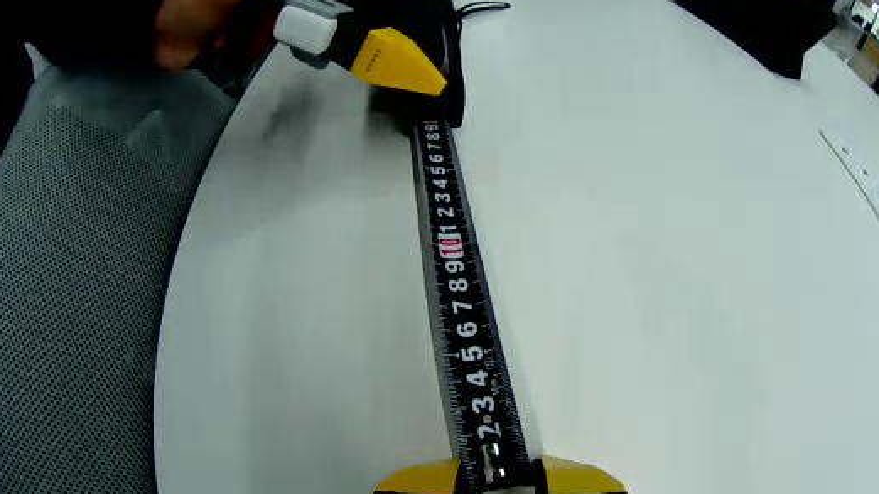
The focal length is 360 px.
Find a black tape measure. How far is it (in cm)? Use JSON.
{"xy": [473, 375], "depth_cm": 13.0}
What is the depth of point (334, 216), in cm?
18.0
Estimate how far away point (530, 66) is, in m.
0.241
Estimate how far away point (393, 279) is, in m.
0.162
